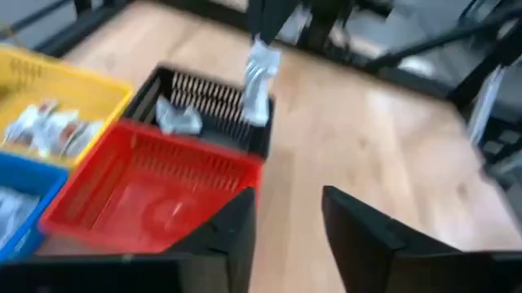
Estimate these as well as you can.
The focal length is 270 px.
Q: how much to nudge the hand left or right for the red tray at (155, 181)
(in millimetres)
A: Left: 127 mm.
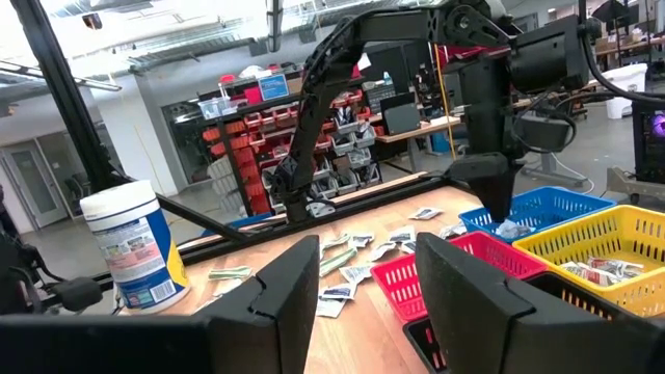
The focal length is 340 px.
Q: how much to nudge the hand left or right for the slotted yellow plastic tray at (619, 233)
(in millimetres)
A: Right: 324 mm.
